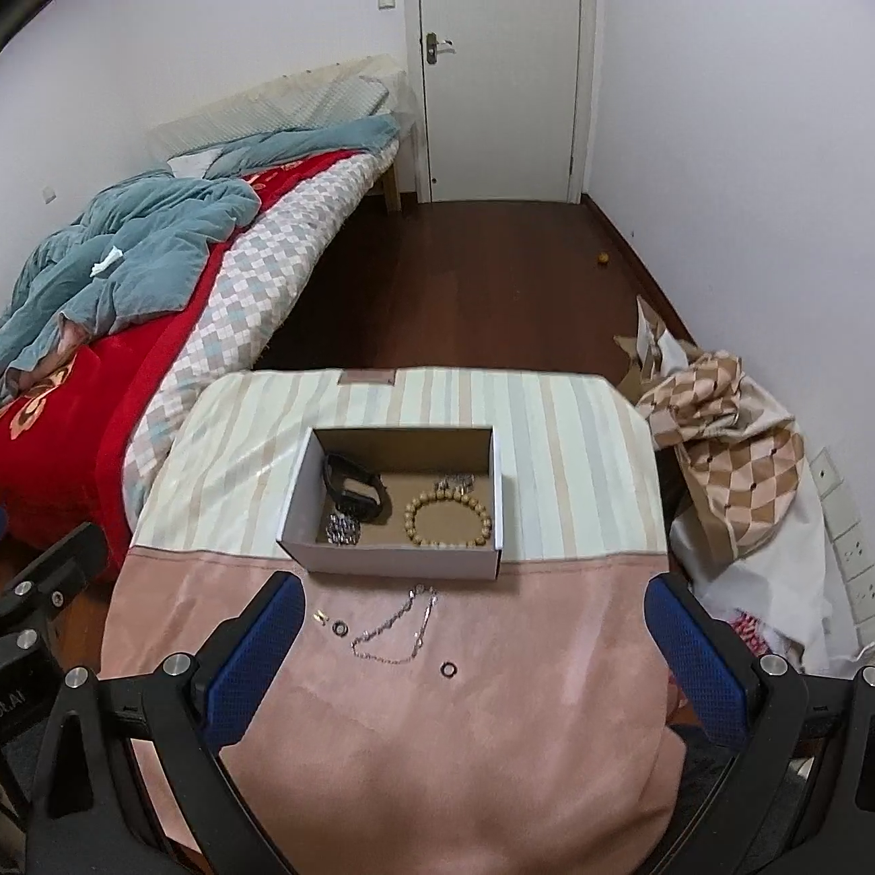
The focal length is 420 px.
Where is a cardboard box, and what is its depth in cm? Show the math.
Pixel: (410, 460)
Opposite edges: (389, 577), (391, 428)
Apparent size = sqrt((391 - 389)^2 + (577 - 428)^2) = 149 px
Real size: about 13.5 cm
Depth = focal length * real size / apparent size = 420 * 13.5 / 149 = 38.1 cm
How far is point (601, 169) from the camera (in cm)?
166.2
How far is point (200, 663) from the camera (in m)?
0.06
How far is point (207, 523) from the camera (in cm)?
38.4
